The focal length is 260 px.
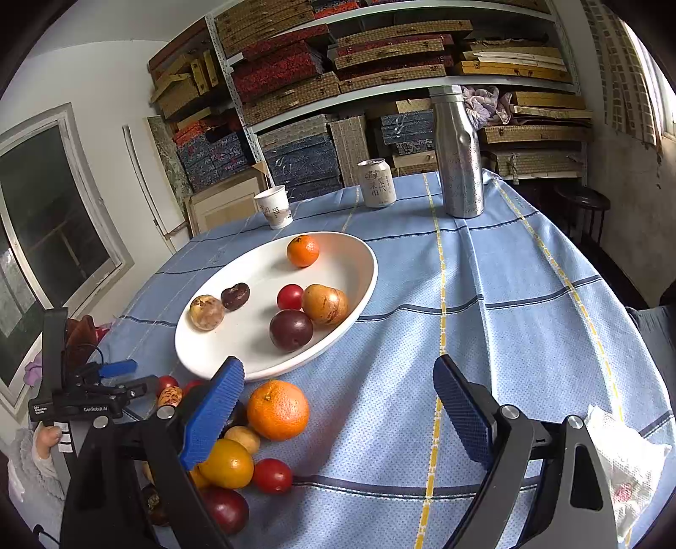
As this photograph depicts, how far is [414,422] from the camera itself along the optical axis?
15.9 cm

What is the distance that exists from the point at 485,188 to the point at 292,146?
1.15 metres

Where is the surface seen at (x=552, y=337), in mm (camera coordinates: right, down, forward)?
(179, 42, 162)

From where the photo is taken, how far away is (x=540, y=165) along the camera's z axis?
2.973 feet

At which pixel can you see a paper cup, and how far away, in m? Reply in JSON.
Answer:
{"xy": [274, 207], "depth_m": 0.523}

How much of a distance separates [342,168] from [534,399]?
4.508ft

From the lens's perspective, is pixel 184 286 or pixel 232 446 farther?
pixel 184 286

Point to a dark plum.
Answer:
(226, 509)

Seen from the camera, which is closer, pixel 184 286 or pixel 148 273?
pixel 184 286

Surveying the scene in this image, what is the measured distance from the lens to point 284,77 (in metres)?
0.92

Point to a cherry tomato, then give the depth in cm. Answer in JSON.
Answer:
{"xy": [291, 297], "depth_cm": 26.9}

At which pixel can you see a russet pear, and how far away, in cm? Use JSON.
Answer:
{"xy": [325, 303], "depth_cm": 22.7}

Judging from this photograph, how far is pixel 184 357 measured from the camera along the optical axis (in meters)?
0.23

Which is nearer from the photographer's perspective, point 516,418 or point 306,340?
point 516,418

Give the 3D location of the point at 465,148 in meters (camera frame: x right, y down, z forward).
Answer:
(0.181, -0.201, 0.304)

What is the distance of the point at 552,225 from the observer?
0.26 meters

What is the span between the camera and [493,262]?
0.873ft

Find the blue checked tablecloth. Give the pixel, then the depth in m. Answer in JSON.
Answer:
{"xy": [507, 296], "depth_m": 0.220}

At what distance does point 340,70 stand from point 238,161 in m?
0.81

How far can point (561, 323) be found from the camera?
0.545 ft

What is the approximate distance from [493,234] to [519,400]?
0.24 meters

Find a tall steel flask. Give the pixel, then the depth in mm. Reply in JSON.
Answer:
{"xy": [458, 151], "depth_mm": 313}

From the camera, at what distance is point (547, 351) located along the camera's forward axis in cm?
15.6
